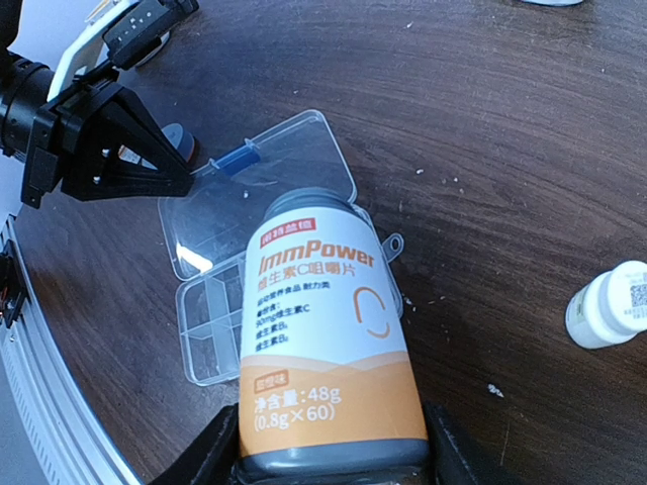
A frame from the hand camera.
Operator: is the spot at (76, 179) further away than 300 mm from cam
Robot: no
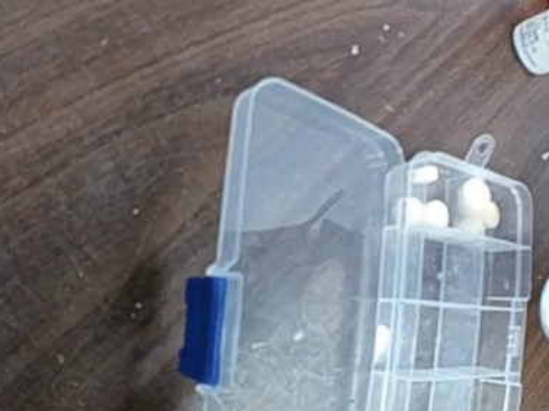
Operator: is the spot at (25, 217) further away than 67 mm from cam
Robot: yes
